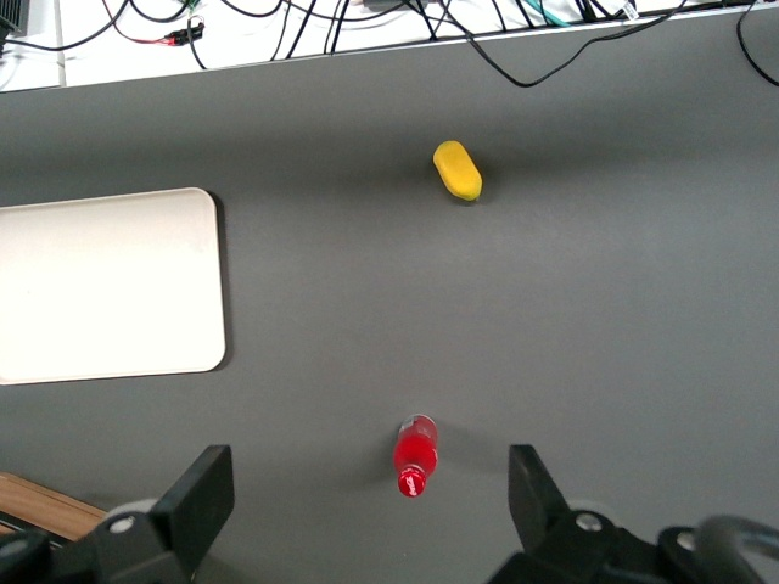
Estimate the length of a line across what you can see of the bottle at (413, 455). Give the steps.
Physical size ≈ 4.9 cm
Edges: (393, 455), (436, 457)
Size in pixels = sqrt((436 - 393)^2 + (457 - 455)^2) = 43 px
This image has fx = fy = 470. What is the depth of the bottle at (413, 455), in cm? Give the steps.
Distance from the camera = focal length * physical size / size in pixels = 470 * 4.9 / 43 = 53.6 cm
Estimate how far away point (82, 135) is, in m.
0.70
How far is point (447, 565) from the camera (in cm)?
64.6
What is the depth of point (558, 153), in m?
0.65
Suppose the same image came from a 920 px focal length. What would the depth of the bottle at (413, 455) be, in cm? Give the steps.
Distance from the camera = focal length * physical size / size in pixels = 920 * 4.9 / 43 = 104.8 cm
